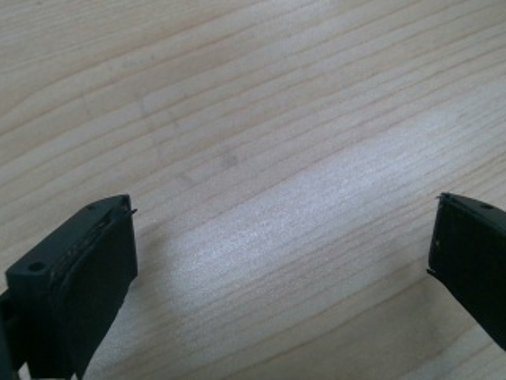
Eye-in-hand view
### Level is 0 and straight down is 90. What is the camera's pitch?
70°

